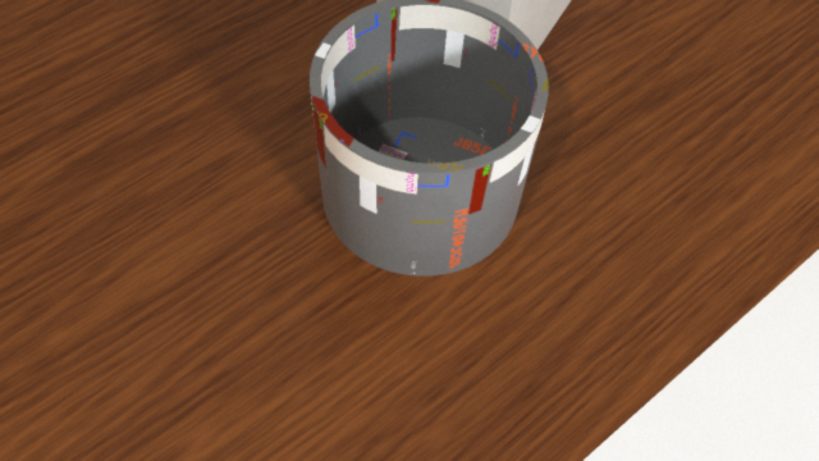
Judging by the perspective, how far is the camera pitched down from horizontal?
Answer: 56 deg
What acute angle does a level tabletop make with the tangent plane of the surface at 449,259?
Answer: 88 deg
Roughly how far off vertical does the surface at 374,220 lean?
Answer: 2 deg
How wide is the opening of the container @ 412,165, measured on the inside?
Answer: 5 centimetres
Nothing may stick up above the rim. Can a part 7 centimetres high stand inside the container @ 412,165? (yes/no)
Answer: No
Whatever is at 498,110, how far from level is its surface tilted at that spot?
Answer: 88 deg
